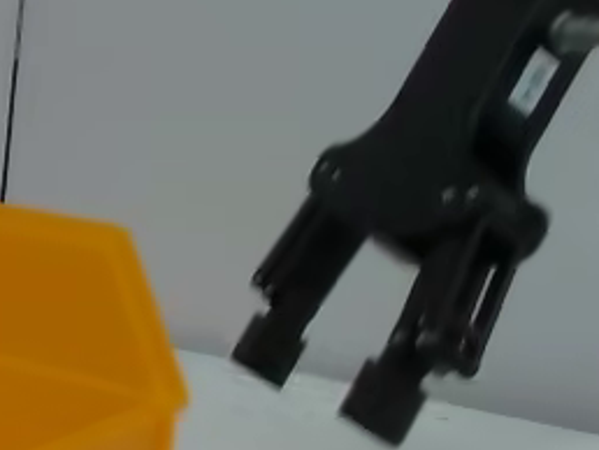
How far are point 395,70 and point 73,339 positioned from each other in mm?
348

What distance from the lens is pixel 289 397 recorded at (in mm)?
785

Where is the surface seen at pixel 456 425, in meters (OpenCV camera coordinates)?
(0.081, 0.106, 0.768)

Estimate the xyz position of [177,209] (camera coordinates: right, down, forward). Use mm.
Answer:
(-74, -9, 865)

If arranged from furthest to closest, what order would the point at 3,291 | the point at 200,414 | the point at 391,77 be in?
the point at 391,77 → the point at 200,414 → the point at 3,291

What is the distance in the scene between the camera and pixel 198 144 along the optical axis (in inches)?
33.76

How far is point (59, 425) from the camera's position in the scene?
536 millimetres

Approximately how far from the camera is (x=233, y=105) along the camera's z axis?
0.849 metres

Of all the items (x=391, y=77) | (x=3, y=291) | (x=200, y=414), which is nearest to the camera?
(x=3, y=291)

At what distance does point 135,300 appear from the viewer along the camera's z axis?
0.529 meters

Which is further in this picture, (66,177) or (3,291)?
(66,177)

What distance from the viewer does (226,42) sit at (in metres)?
0.847

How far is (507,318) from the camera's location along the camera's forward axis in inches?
32.34

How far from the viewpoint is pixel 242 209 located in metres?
0.853

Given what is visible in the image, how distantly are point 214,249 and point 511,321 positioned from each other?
0.178 meters

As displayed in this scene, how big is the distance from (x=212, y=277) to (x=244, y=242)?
0.099ft

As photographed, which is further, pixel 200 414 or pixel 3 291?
pixel 200 414

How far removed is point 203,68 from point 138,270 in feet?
1.108

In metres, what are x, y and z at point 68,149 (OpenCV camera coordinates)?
(-0.145, -0.047, 0.881)

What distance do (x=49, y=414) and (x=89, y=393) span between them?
0.064 feet

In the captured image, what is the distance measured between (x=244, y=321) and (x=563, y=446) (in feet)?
0.662

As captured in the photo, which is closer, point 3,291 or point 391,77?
point 3,291

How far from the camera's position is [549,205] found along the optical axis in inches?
31.89
